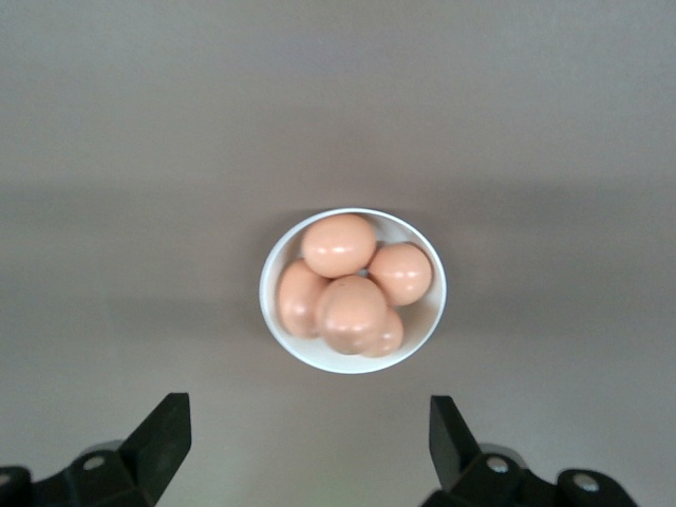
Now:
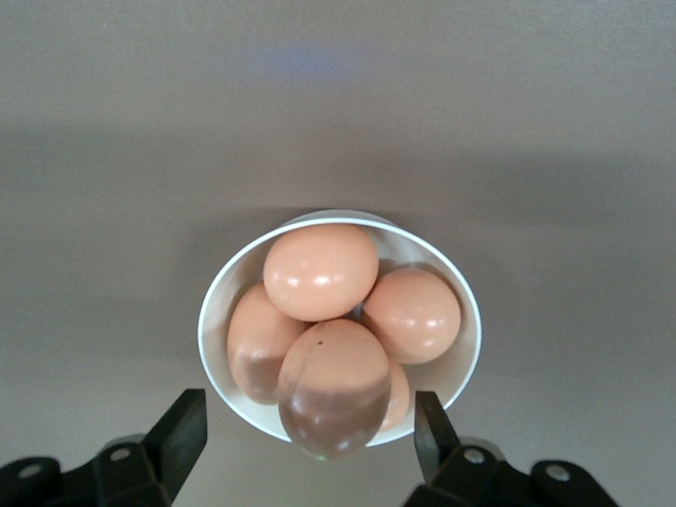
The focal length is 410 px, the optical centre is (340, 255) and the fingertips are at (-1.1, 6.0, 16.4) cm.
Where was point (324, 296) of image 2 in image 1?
[341, 260]
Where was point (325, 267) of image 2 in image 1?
[341, 241]
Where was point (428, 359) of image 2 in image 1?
[410, 301]
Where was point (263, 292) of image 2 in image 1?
[301, 262]
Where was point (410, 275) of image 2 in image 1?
[398, 246]
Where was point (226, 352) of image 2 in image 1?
[278, 306]
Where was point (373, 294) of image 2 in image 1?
[373, 261]
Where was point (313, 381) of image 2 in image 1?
[338, 307]
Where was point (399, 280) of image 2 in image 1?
[390, 250]
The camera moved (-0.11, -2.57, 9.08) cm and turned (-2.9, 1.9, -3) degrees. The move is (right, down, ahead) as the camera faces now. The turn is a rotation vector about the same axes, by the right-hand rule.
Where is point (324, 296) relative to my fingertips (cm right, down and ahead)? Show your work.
Match in image 1: (341, 260)
Lens distortion: small
With the camera's turn undone = (341, 260) rotated by (2.9, -1.9, 3) degrees = (328, 239)
Parallax in y = 239 - 296 = -57 px
Pixels from centre = 239 - 255 = -16 px
Depth = (focal length × move down - pixels from centre × move ahead) / parallax = (410 × (-2.57) - (-16) × 9.08) / (-57) = (-1053.7 - (-145.28)) / (-57) = -908.42 / (-57) = 15.9 cm
Right of the camera = (x - centre x) × depth / focal length = (324 - 340) × 15.9 / 410 = -0.6 cm
Down from the camera = (y - centre y) × depth / focal length = (296 - 255) × 15.9 / 410 = 1.6 cm
From the fingertips = (right, down, depth) - fingertips = (-0.6, 1.6, 15.9) - (-1.1, 6.0, 16.4) = (0.5, -4.4, -0.5) cm
Between the fingers? no
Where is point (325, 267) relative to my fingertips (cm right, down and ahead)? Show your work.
Match in image 1: (341, 241)
Lens distortion: small
With the camera's turn undone = (341, 241) rotated by (2.9, -1.9, 3) degrees = (329, 220)
Parallax in y = 220 - 267 = -47 px
Pixels from centre = 220 - 255 = -35 px
Depth = (focal length × move down - pixels from centre × move ahead) / parallax = (410 × (-2.57) - (-35) × 9.08) / (-47) = (-1053.7 - (-317.8)) / (-47) = -735.9 / (-47) = 15.7 cm
Right of the camera = (x - centre x) × depth / focal length = (325 - 340) × 15.7 / 410 = -0.6 cm
Down from the camera = (y - centre y) × depth / focal length = (267 - 255) × 15.7 / 410 = 0.5 cm
From the fingertips = (right, down, depth) - fingertips = (-0.6, 0.5, 15.7) - (-1.1, 6.0, 16.4) = (0.5, -5.5, -0.7) cm
Between the fingers? no
